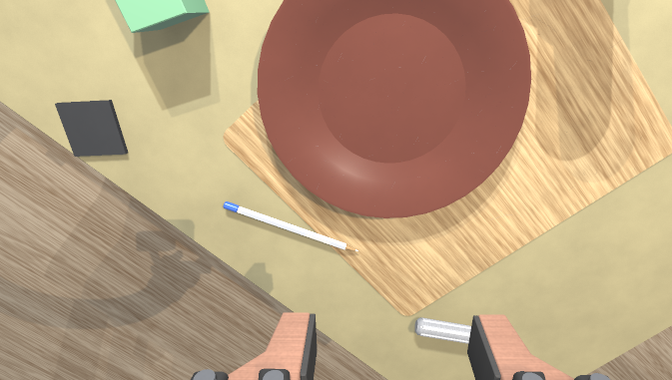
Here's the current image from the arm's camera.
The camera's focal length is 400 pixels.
Give me the depth of the plate at (393, 82). Use cm.
35.1 cm
What is the depth separation between the pencil at (287, 225) and point (85, 283), the farther of the two in cm?
112.3 cm
Which is nearer in depth, point (561, 160) or the screwdriver at (442, 330)?
Point (561, 160)
Would you say point (596, 113) is behind point (180, 296), depth-wise, from the camera's view?
No
I'd like the distance from the camera to the tile at (92, 128). Use cm.
39.3 cm
the camera and point (403, 97) less than 14 cm apart?
No
